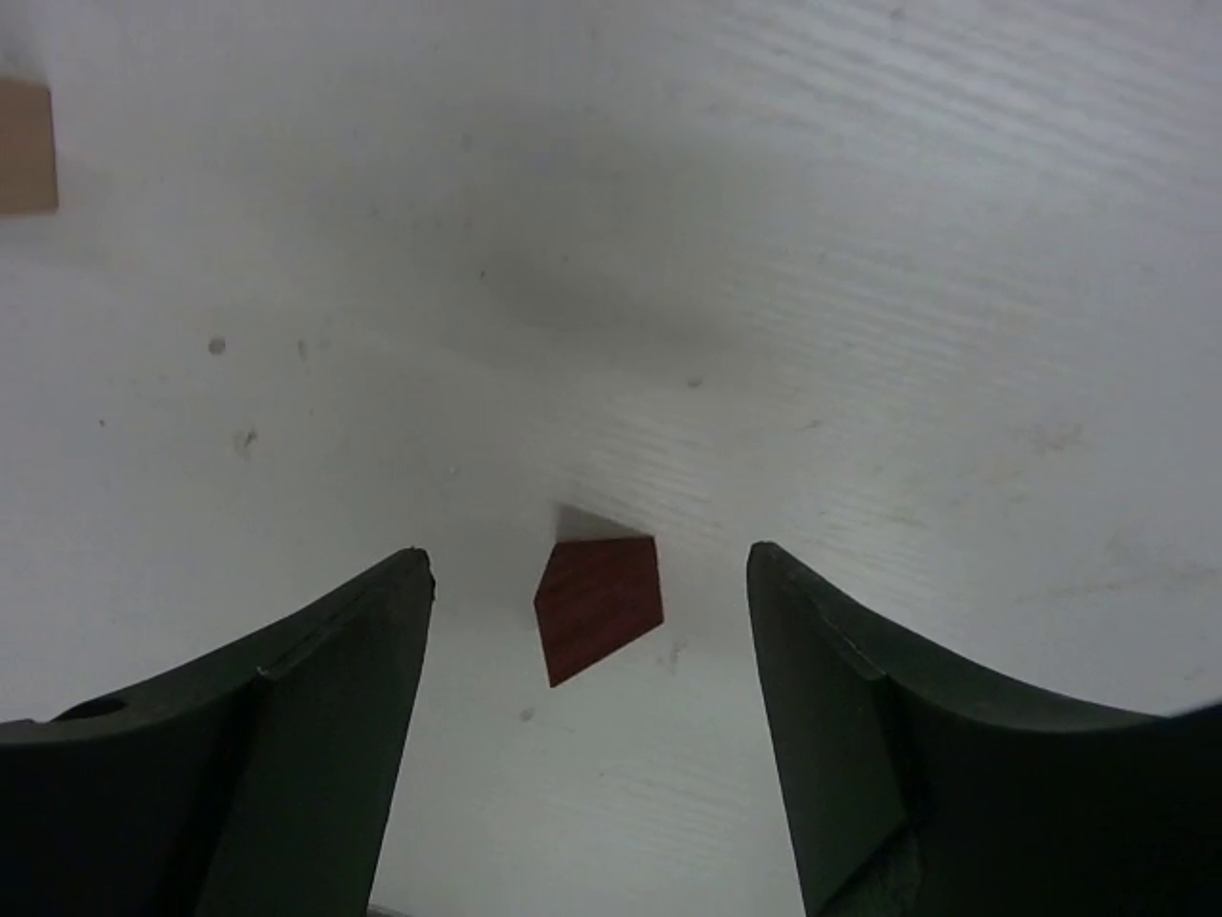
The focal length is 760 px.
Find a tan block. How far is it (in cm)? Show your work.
Position in the image: (25, 148)
Edge pixels: (29, 83), (29, 214)
Span in pixels = 214 - 83 = 131 px
Actual span ≈ 3.0 cm
Depth = focal length · actual span / span in pixels = 760 · 3.0 / 131 = 17.4 cm
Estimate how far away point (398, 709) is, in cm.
12.5
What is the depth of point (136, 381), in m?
0.209
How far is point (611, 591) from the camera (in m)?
0.206
